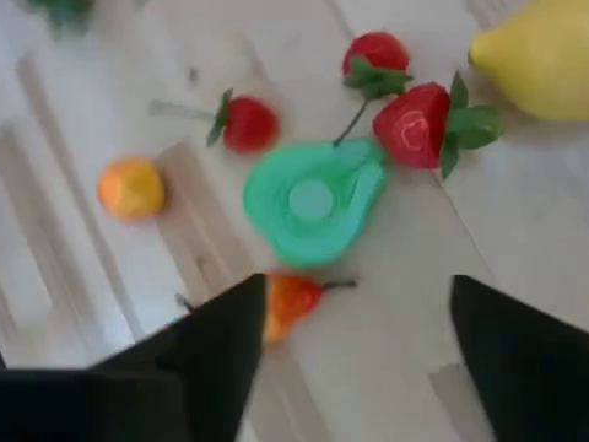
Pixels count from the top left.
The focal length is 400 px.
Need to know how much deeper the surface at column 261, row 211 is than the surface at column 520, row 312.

79 millimetres

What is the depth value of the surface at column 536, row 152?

149 millimetres

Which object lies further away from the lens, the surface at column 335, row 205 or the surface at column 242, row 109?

The surface at column 242, row 109

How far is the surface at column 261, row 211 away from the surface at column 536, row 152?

109 millimetres

